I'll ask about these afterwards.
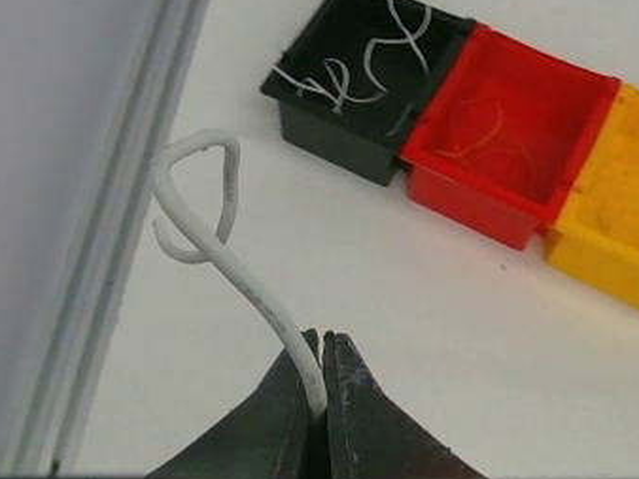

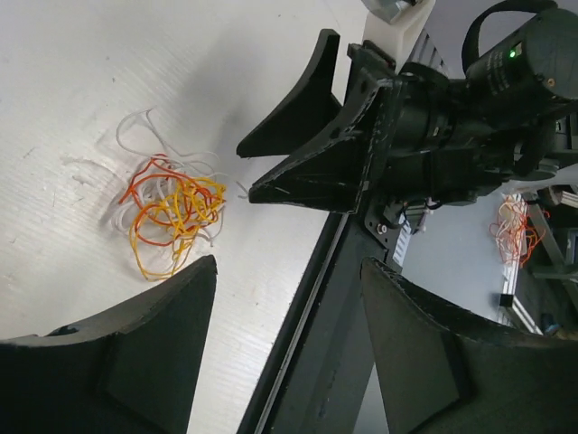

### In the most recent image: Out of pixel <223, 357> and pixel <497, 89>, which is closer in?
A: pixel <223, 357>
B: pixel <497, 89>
B: pixel <497, 89>

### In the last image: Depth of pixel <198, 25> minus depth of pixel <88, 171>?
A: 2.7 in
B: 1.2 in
A: 2.7 in

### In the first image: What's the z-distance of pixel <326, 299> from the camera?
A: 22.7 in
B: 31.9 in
A: 22.7 in

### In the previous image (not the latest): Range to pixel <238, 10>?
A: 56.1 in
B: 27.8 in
B: 27.8 in

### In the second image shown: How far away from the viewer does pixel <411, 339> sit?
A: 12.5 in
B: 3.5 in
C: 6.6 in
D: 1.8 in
B: 3.5 in

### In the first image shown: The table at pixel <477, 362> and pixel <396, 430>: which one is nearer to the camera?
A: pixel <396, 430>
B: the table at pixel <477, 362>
A: pixel <396, 430>

